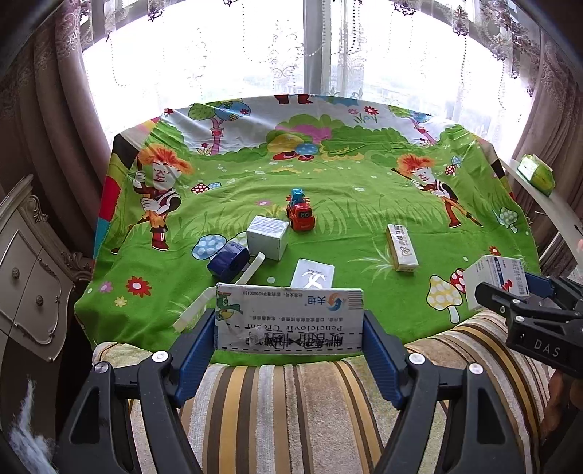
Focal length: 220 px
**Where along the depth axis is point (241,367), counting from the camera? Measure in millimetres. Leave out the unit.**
174

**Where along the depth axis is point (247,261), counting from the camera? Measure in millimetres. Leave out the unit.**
289

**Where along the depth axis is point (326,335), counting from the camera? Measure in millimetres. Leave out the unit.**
100

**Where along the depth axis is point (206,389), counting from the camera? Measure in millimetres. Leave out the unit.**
135

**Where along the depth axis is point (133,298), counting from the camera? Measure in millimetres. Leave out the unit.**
222

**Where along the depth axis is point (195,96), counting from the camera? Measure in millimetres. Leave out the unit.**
495

